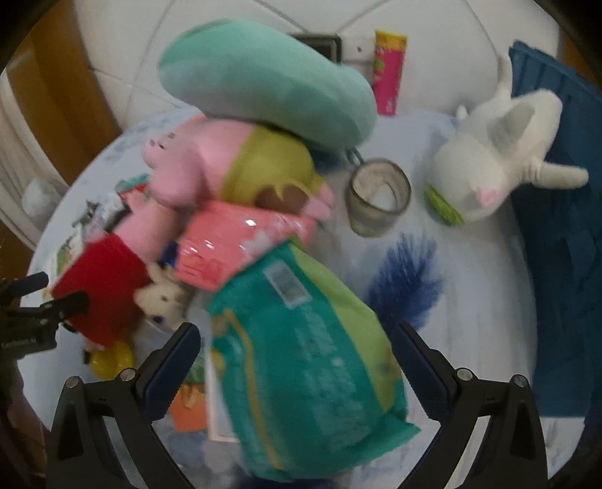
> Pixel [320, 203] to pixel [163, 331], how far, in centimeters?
20.3 centimeters.
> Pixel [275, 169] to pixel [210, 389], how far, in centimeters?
19.2 centimeters.
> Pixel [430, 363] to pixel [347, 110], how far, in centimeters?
18.9 centimeters.
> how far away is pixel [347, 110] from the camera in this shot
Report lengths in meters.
0.167 meters.
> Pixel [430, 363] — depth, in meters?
0.071 meters.
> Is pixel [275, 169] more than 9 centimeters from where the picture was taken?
Yes.
